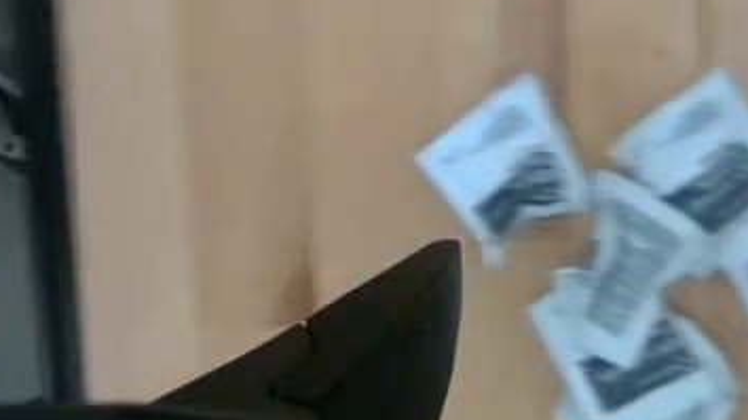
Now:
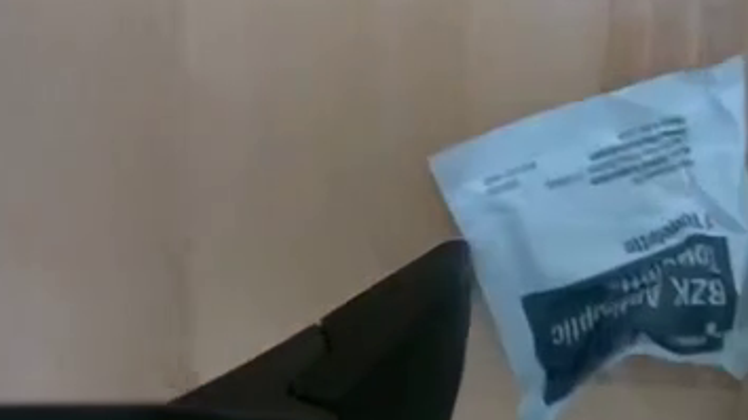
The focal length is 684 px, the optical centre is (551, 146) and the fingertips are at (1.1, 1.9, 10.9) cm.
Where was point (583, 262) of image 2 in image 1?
[492, 181]
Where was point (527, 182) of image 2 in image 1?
[459, 156]
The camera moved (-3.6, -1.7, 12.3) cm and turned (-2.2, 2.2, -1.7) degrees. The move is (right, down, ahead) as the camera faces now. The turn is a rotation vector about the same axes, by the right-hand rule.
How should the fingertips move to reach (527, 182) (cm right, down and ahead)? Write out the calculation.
Match in image 1: (459, 156)
Lens distortion: small
Without the rotation = (459, 156) rotated by (2.2, -2.2, 1.7) degrees = (432, 127)
Shift in x = 432 - 527 = -95 px
Pixels from centre = 432 - 551 = -119 px
Depth = (focal length * move right - pixels from centre * move ahead) / shift = (684 * (-3.6) - (-119) * 12.3) / (-95) = (-2462.4 - (-1463.7)) / (-95) = -998.7 / (-95) = 10.5 cm
Right of the camera = (x - centre x) * depth / focal length = (527 - 551) * 10.5 / 684 = -0.4 cm
Down from the camera = (y - centre y) * depth / focal length = (182 - 146) * 10.5 / 684 = 0.6 cm
Offset = (right, down, depth) - fingertips = (-0.4, 0.6, 10.5) - (1.1, 1.9, 10.9) = (-1.5, -1.3, -0.4) cm
If I closed now, would that point be between the fingertips? maybe
